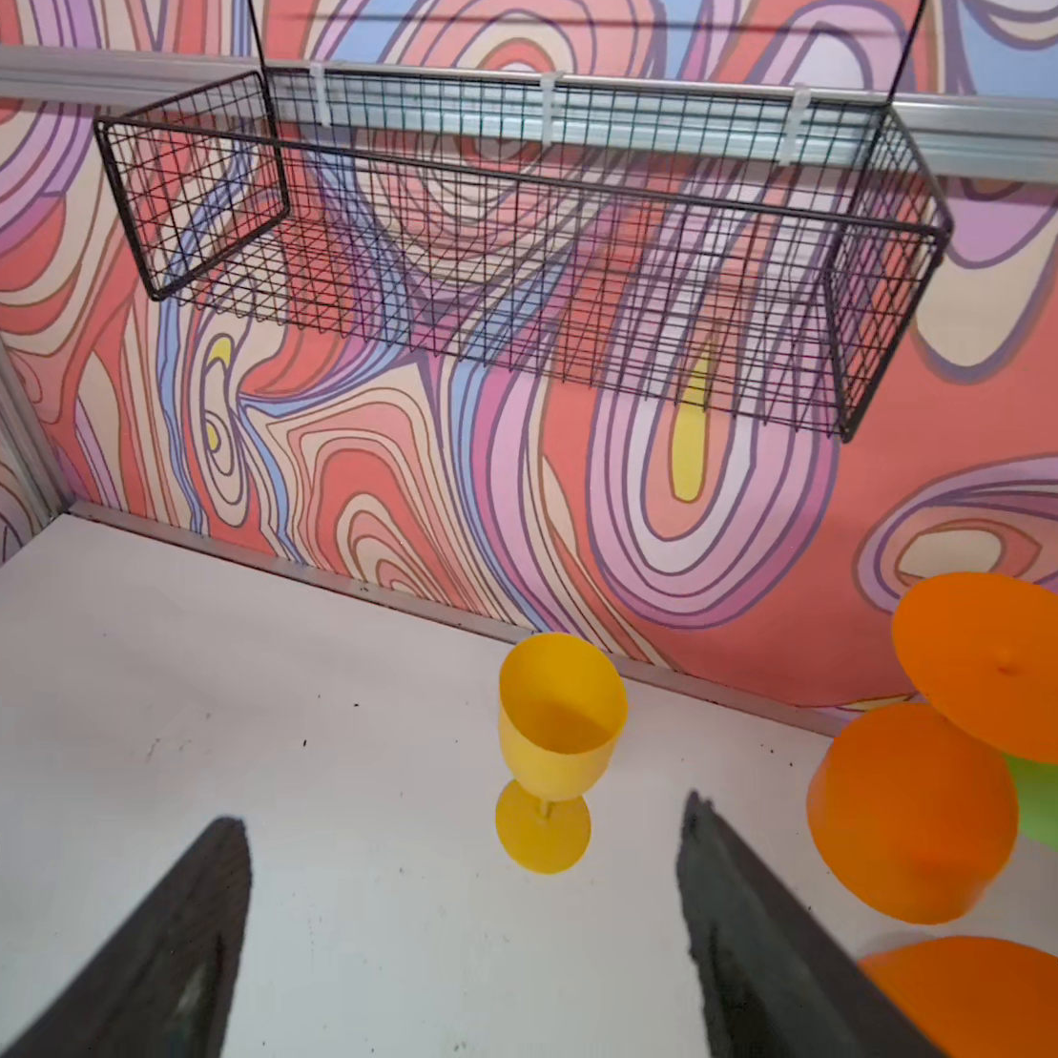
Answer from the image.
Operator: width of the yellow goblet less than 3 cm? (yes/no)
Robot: no
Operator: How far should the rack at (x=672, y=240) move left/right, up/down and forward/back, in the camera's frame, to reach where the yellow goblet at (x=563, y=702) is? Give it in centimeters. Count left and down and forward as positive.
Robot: [+7.2, +29.8, +1.3]
